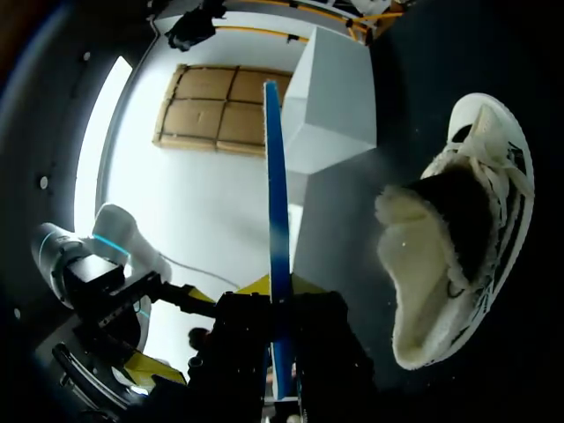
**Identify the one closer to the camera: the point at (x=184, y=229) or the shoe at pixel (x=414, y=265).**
shoe at pixel (x=414, y=265)

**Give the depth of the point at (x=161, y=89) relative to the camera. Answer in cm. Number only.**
125.1

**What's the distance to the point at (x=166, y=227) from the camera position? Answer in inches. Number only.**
52.9

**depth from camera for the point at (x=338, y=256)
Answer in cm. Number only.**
37.7

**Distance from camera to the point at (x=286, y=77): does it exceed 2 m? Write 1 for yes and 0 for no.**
0

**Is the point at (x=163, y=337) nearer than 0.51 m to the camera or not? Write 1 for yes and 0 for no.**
0

